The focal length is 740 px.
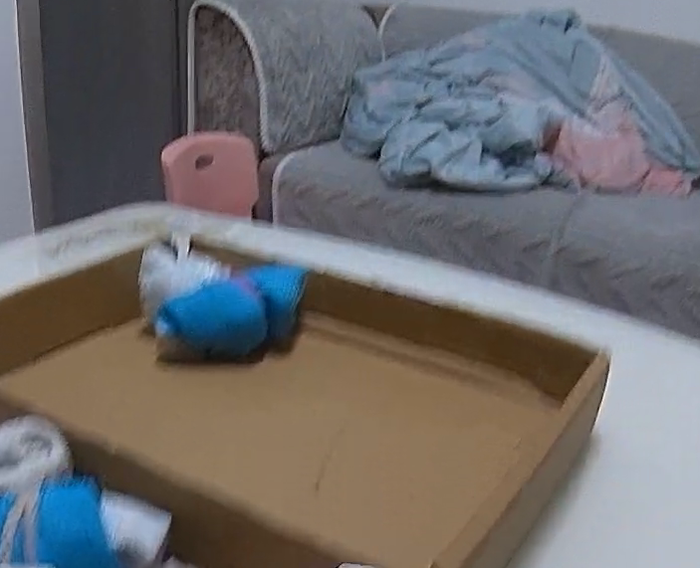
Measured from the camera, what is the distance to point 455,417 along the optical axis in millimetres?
397

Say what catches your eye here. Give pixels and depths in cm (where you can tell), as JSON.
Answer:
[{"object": "grey sofa", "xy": [600, 241], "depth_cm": 122.5}, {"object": "cardboard tray", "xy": [511, 470]}]

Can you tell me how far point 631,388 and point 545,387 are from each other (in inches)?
3.44

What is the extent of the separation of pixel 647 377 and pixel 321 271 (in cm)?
23.4

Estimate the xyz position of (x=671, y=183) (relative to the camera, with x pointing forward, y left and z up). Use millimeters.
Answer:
(1500, -698, 248)

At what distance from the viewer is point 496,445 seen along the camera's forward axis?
1.224ft

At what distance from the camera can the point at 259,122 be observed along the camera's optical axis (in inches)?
60.18

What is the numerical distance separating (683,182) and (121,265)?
1.374 meters

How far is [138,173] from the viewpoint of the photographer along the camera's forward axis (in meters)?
2.401

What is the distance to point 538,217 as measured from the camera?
1293 mm

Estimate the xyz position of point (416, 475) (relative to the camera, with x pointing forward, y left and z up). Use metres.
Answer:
(0.340, -0.032, -0.090)

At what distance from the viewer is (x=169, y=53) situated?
2.251m

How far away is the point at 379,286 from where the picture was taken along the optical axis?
0.467m

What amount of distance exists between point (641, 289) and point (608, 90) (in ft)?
2.059

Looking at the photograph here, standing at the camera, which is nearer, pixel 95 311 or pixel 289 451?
pixel 289 451

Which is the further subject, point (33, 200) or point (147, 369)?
point (33, 200)

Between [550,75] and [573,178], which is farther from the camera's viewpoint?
[550,75]

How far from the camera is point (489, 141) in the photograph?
1.400 meters
